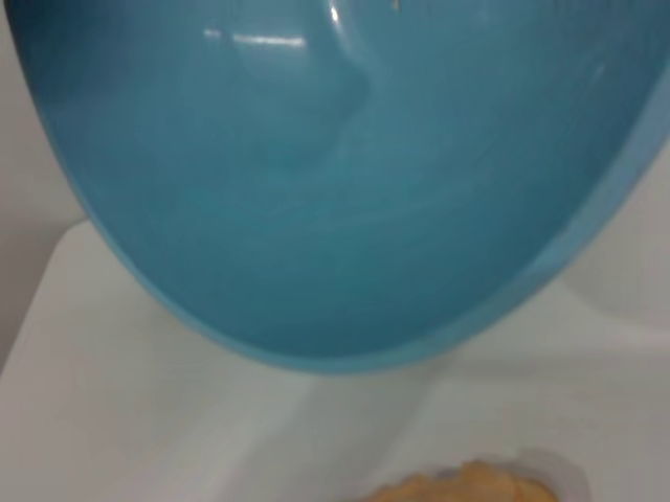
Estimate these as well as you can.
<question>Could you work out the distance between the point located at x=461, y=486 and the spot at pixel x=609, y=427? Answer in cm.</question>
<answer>6.0 centimeters.</answer>
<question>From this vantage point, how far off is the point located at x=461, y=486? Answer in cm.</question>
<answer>24.3 centimeters.</answer>
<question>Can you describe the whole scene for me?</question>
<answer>A glossy blue bowl fills the upper part of the view, tilted close to the camera above a white surface. At the bottom edge, part of a lumpy, orange-tan object is visible. The picture is slightly blurry, with soft shadows on the white surface.</answer>
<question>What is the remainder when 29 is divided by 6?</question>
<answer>Five</answer>
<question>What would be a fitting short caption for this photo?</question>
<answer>Close-up above a white surface</answer>
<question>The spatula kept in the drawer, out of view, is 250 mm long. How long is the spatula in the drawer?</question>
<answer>The spatula is 250 mm long.</answer>
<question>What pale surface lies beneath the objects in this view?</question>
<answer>A smooth white surface, like a tabletop, lies beneath them.</answer>
